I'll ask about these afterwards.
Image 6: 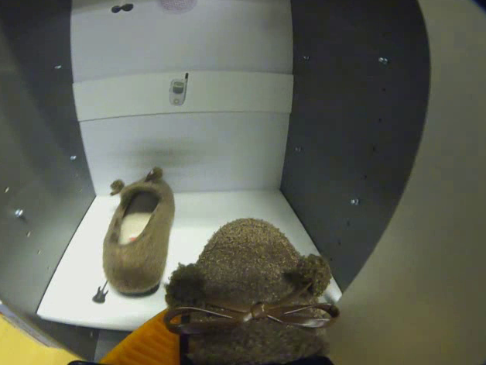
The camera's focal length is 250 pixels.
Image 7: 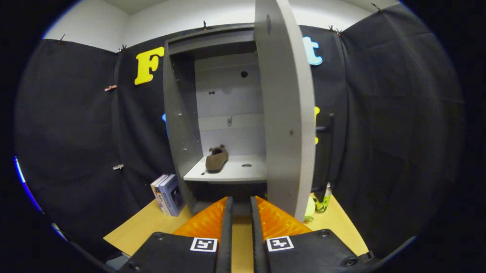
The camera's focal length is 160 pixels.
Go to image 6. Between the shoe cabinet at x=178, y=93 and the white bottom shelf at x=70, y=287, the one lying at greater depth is the shoe cabinet.
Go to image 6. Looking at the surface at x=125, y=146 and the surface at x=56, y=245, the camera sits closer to the surface at x=56, y=245.
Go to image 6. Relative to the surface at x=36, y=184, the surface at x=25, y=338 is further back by 3.6 inches.
